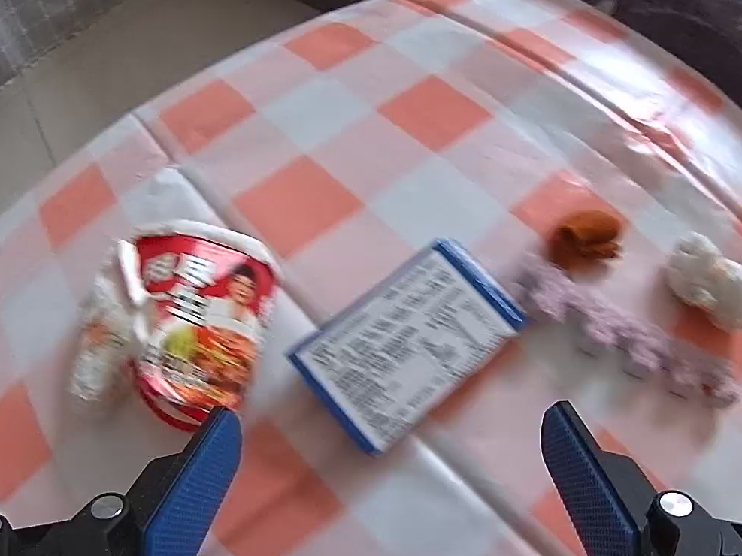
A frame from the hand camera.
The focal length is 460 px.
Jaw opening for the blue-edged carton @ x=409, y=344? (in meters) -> 0.057 meters
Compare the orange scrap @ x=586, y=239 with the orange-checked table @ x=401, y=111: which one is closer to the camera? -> The orange scrap
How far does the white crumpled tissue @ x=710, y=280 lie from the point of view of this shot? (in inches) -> 8.0 inches
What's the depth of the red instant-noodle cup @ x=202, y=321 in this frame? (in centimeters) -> 17.7 centimeters
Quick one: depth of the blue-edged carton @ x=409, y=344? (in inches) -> 7.7 inches
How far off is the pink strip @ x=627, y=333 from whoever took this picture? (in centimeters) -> 20.9 centimeters
